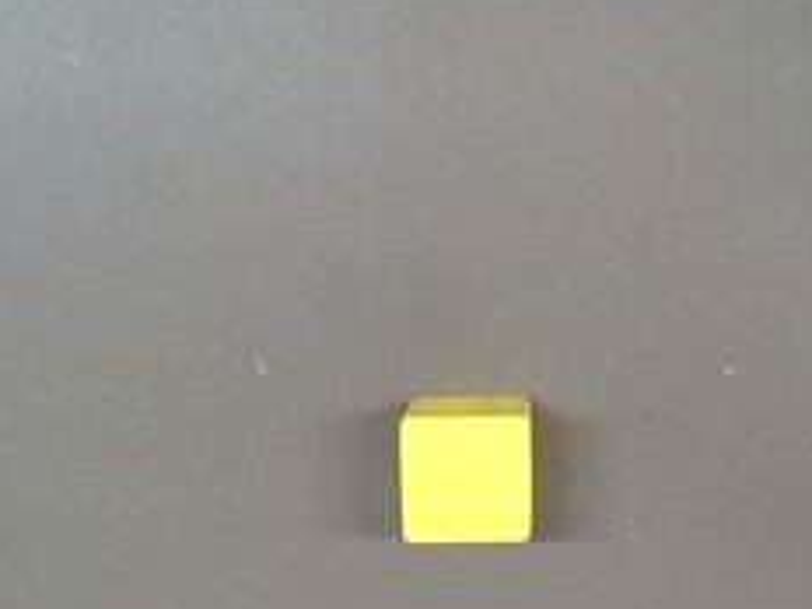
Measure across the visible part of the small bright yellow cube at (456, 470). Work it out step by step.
True size ≈ 4.9 cm
Endpoints: (400, 470), (530, 470)
Size in the image = 530 - 400 = 130 px
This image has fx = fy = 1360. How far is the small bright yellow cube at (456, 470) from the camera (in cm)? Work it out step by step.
Depth = focal length · true size / size in the image = 1360 · 4.9 / 130 = 51.3 cm
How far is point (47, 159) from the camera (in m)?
0.551
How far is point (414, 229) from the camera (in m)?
0.551
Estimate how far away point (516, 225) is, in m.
0.548
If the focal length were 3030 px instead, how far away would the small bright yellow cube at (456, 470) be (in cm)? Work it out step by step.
Depth = focal length · true size / size in the image = 3030 · 4.9 / 130 = 114.2 cm
